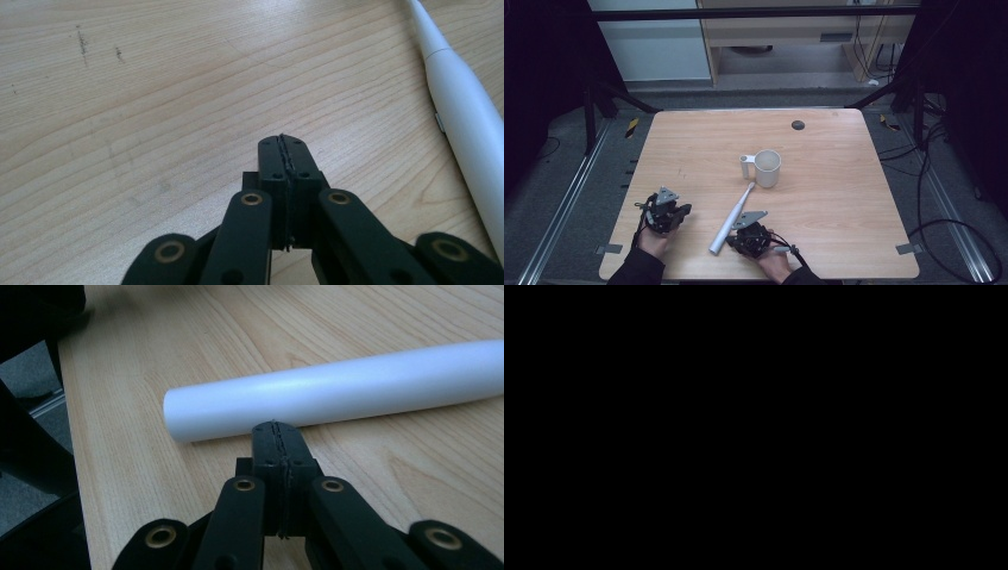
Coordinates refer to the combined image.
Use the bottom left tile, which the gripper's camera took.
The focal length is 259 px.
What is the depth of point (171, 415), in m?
0.112
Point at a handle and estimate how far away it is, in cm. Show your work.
Pixel: (333, 392)
Edges: (331, 364), (340, 420)
Size in pixels = √((340 − 331)² + (420 − 364)²) = 57 px
True size ≈ 2.4 cm
Depth = focal length × true size ÷ size in pixels = 259 × 2.4 ÷ 57 = 10.9 cm
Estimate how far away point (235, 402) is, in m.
0.109
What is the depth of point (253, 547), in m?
0.049
